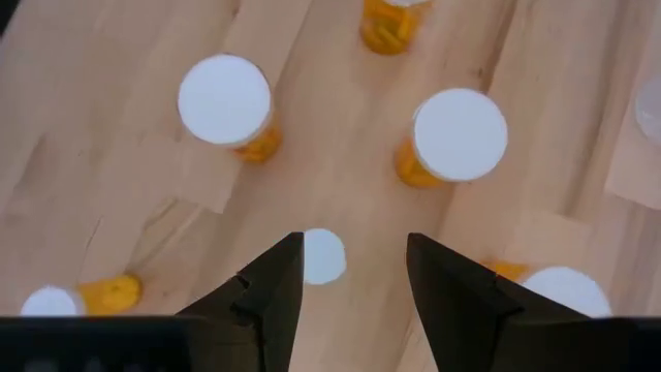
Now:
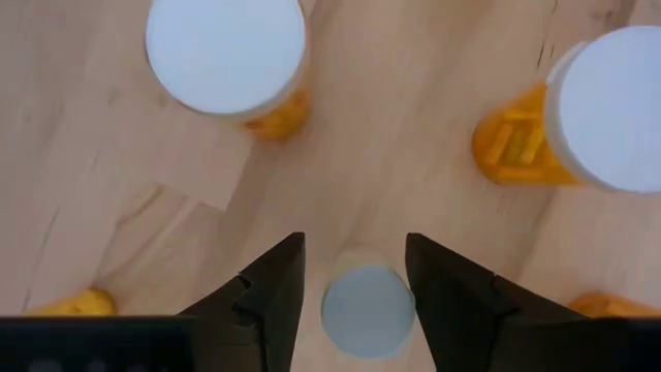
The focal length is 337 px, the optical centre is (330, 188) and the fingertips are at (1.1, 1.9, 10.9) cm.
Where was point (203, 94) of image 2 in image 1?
[212, 130]
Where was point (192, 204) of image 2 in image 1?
[200, 209]
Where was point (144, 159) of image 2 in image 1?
[163, 179]
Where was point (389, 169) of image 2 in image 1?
[338, 180]
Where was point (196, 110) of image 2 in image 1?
[205, 141]
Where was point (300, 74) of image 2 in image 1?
[269, 117]
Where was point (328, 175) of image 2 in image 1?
[295, 185]
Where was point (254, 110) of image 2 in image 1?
[242, 140]
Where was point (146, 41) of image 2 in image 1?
[178, 97]
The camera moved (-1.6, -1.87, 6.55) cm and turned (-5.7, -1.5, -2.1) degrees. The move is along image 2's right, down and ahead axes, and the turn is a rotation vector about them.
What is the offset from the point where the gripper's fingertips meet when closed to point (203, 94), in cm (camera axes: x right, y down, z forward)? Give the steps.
Same point in image 1: (212, 130)
Lens distortion: small
Corrected for the turn = (212, 130) rotated by (5.7, 1.5, 2.1) degrees = (222, 91)
Shift in x = 222 - 203 = 19 px
Pixels from centre = 222 - 330 = -108 px
Depth = (focal length × move right - pixels from centre × move ahead) / shift = (337 × (-1.6) - (-108) × 6.55) / 19 = (-539.2 - (-707.4)) / 19 = 168.2 / 19 = 8.9 cm
Right of the camera = (x - centre x) × depth / focal length = (203 - 330) × 8.9 / 337 = -3.4 cm
Down from the camera = (y - centre y) × depth / focal length = (94 - 188) × 8.9 / 337 = -2.5 cm
Offset = (right, down, depth) - fingertips = (-3.4, -2.5, 8.9) - (1.1, 1.9, 10.9) = (-4.5, -4.4, -2.0) cm
Between the fingers? no
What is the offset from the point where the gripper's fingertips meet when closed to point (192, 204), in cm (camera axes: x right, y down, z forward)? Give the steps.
Same point in image 1: (200, 209)
Lens distortion: small
Corrected for the turn = (200, 209) rotated by (5.7, 1.5, 2.1) degrees = (210, 171)
Shift in y = 171 - 204 = -33 px
Pixels from centre = 171 - 188 = -17 px
Depth = (focal length × move down - pixels from centre × move ahead) / shift = (337 × (-1.87) - (-17) × 6.55) / (-33) = (-630.19 - (-111.35)) / (-33) = -518.84 / (-33) = 15.7 cm
Right of the camera = (x - centre x) × depth / focal length = (192 - 330) × 15.7 / 337 = -6.4 cm
Down from the camera = (y - centre y) × depth / focal length = (204 - 188) × 15.7 / 337 = 0.7 cm
Offset = (right, down, depth) - fingertips = (-6.4, 0.7, 15.7) - (1.1, 1.9, 10.9) = (-7.5, -1.2, 4.8) cm
Between the fingers? no
